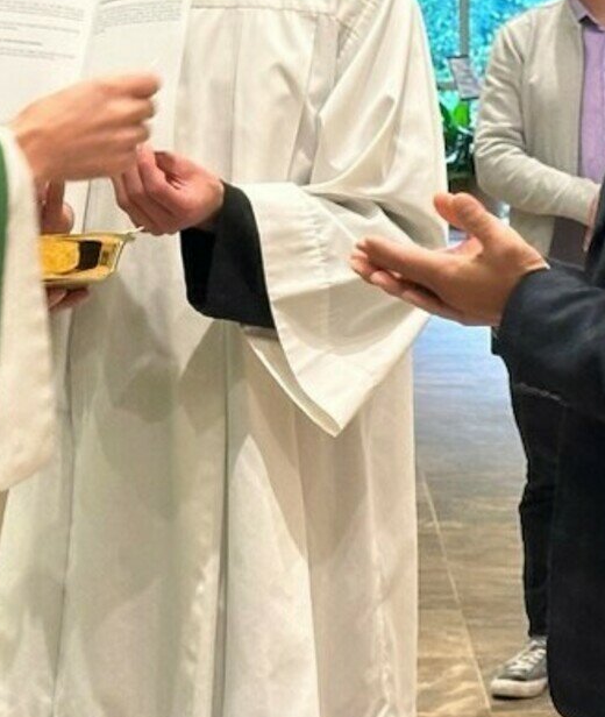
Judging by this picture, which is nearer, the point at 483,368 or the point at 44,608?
the point at 44,608

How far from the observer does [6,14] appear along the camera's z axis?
7.30ft

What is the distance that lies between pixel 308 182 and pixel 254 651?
0.53 meters

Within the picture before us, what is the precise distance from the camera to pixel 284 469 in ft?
7.72

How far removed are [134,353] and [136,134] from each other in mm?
445

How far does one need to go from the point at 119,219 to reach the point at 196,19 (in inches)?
9.5

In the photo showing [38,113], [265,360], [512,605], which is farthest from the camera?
[512,605]

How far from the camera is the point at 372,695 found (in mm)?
2424

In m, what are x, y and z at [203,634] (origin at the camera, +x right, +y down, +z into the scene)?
(-0.11, 0.30, 2.34)

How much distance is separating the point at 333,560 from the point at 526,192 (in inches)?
99.6

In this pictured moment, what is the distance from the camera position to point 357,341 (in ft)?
7.71

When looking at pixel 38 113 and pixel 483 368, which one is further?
pixel 483 368

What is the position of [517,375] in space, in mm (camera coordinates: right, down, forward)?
(205, 16, 2062)

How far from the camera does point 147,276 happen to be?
239 cm

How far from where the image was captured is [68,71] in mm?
2227

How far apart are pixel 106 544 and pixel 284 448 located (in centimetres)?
23

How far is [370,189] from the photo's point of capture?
2.36 m

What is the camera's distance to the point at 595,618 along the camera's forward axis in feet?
6.80

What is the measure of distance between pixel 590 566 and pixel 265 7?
0.75 meters

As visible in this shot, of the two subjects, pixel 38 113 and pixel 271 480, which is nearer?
pixel 38 113

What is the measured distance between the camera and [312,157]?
2421 millimetres

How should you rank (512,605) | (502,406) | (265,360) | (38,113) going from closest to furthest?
1. (38,113)
2. (265,360)
3. (512,605)
4. (502,406)

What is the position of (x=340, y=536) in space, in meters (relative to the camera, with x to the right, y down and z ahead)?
(0.04, 0.20, 2.42)
